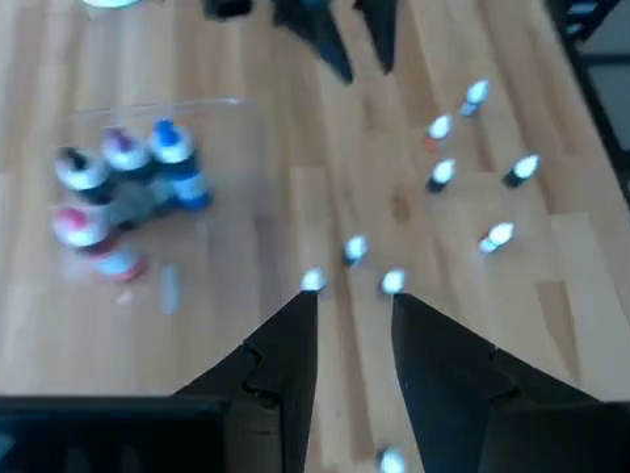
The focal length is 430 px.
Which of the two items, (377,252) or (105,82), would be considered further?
(105,82)

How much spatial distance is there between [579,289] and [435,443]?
16.41 inches

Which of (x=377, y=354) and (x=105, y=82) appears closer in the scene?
(x=377, y=354)

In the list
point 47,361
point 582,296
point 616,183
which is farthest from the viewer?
point 616,183

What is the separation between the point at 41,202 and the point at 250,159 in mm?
209

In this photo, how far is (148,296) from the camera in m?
0.392

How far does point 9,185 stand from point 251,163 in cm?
24.0

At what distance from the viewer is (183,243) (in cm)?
41.4

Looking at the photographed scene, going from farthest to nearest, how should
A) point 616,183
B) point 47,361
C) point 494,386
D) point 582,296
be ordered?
point 616,183 > point 582,296 > point 47,361 > point 494,386

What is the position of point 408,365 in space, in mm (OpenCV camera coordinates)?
(20, 28, 91)

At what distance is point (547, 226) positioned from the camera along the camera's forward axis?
0.443 m

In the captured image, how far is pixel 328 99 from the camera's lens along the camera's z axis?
1.616ft

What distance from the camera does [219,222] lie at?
425mm

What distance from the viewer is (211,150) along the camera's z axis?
45.7cm

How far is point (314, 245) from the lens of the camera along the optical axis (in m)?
0.421

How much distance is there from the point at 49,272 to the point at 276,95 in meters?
0.297

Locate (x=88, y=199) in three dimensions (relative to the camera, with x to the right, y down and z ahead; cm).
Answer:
(-18.2, -3.0, 34.4)

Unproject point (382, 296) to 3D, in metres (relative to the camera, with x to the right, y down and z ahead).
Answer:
(0.065, 0.057, 0.404)

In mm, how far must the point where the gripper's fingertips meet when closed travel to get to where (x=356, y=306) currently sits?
295

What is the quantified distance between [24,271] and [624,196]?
62.2cm

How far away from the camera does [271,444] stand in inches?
1.96

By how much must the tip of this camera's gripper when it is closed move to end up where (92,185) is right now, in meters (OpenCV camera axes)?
(-0.186, -0.059, 0.224)

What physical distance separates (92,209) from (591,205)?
0.490 m

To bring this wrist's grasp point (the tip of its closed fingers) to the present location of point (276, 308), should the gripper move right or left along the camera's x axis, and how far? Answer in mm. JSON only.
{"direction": "left", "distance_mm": 48}

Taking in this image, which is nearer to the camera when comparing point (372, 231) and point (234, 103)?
point (372, 231)

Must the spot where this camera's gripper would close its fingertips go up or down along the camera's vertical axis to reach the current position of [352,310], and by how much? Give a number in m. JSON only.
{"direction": "down", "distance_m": 0.049}

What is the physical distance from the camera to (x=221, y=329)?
384 millimetres
